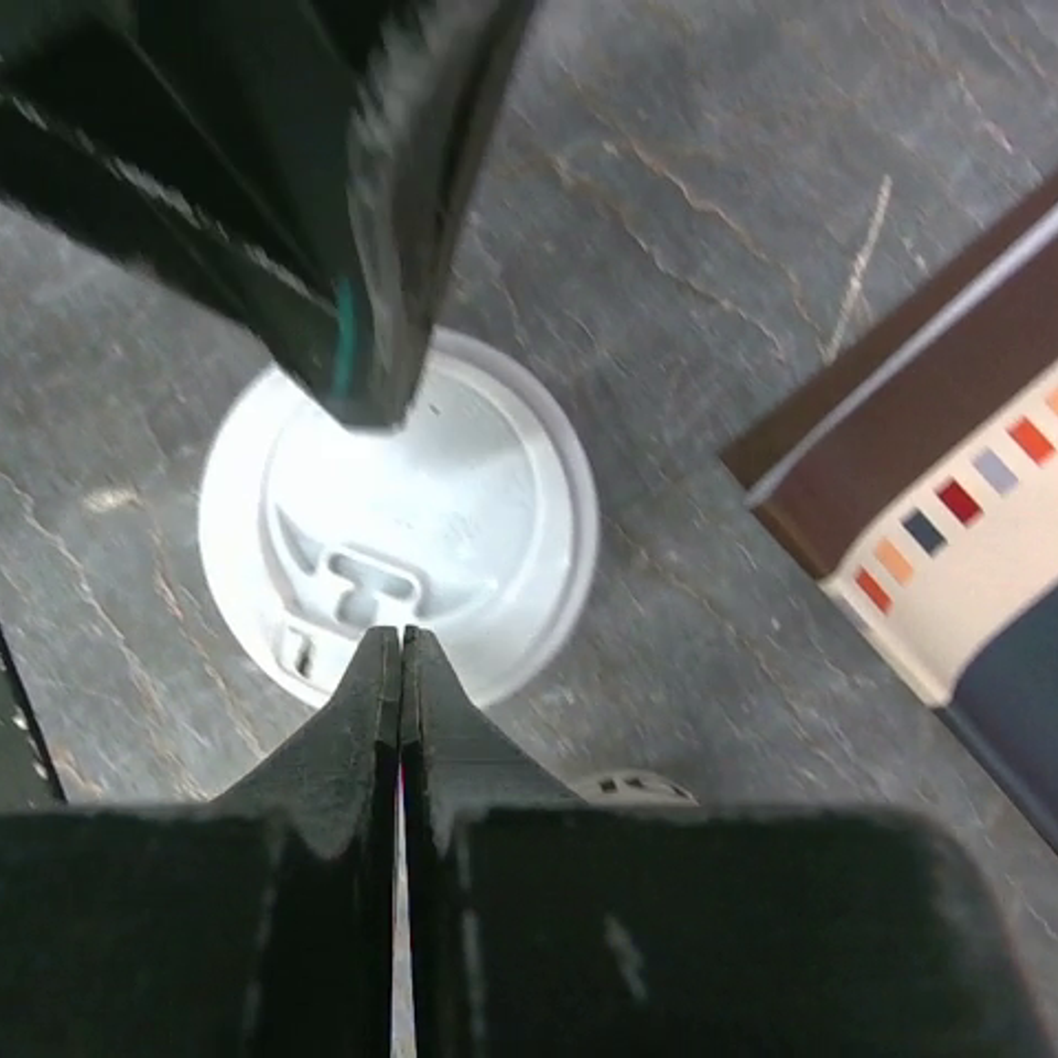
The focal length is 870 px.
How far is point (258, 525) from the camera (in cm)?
18.4
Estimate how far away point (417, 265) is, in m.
0.106
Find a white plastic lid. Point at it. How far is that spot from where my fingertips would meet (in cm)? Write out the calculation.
Where the fingertips would meet: pixel (403, 651), depth ≈ 14.9 cm
White plastic lid: pixel (455, 523), depth ≈ 18.1 cm
Ahead = object depth - fingertip depth = 18.1 - 14.9 = 3.2 cm
Right of the fingertips ≈ 1.0 cm
Down from the fingertips ≈ -2.2 cm
Distance = sqrt(ahead^2 + right^2 + down^2) = sqrt(3.2^2 + 1.0^2 + (-2.2)^2) = 4.0 cm
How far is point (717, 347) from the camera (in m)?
0.277
